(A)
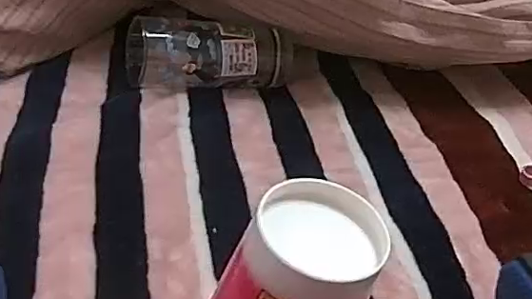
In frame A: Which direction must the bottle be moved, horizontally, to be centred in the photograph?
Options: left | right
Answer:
right
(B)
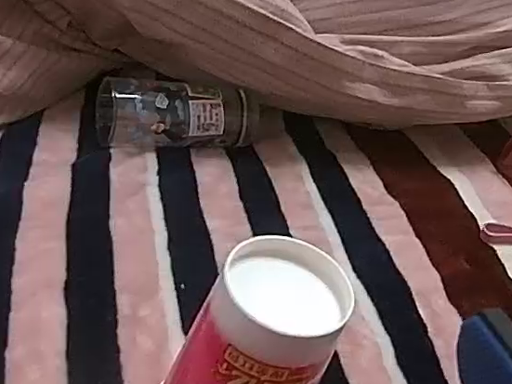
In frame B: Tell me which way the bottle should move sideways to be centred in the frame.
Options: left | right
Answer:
right
